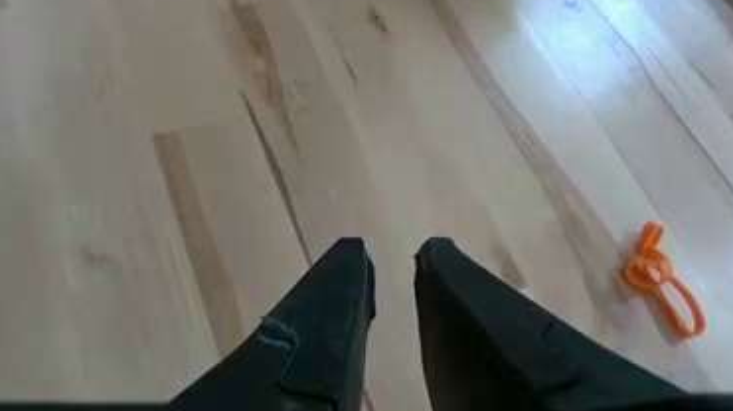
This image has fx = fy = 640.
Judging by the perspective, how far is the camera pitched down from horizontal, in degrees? 58 degrees.
